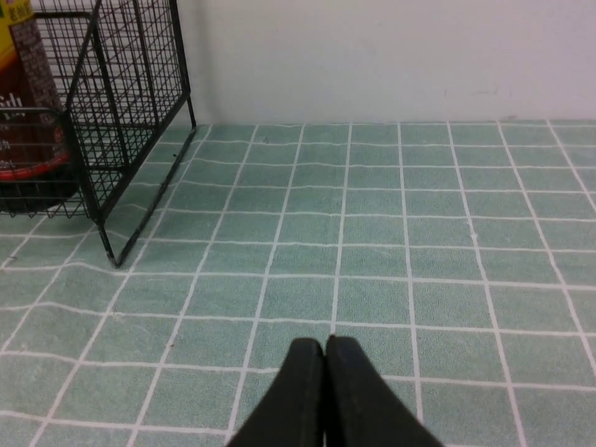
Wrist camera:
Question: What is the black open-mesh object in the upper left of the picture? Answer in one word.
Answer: Basket

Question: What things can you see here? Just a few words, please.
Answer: wire basket, red and yellow item, checked surface, black gripper

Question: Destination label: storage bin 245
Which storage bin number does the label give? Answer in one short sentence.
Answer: The label gives storage bin 245.

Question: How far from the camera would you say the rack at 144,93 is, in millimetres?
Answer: 526 millimetres.

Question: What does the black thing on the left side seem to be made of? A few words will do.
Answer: thin metal wire

